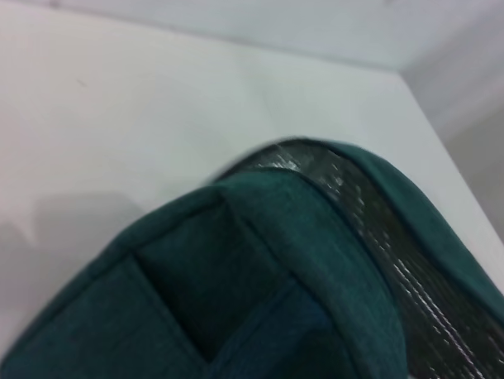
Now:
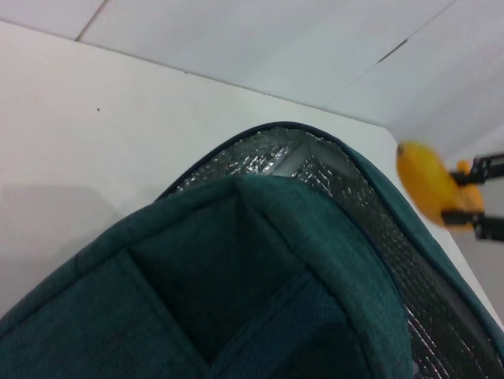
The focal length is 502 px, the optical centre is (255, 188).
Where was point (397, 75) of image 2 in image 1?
[408, 19]
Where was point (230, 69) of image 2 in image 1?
[224, 25]
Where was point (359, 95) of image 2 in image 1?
[368, 43]
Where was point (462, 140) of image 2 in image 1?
[482, 83]
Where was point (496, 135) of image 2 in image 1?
out of view
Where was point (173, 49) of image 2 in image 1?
[160, 6]
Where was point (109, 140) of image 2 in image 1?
[92, 112]
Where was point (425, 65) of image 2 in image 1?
[438, 7]
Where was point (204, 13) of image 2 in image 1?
out of view
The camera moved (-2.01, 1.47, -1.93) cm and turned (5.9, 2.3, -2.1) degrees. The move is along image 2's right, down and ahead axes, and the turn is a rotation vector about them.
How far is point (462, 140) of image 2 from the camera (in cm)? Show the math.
Match in image 1: (482, 83)
Lens distortion: small
Without the rotation = (482, 83) rotated by (-5.9, -2.3, 2.1) degrees = (458, 145)
Shift in y = 145 − 140 = 5 px, too small to triangulate
Depth ≈ 114.6 cm
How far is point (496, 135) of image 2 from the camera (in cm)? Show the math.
Match in image 1: out of view, so can't triangulate
Depth ≈ 122.7 cm
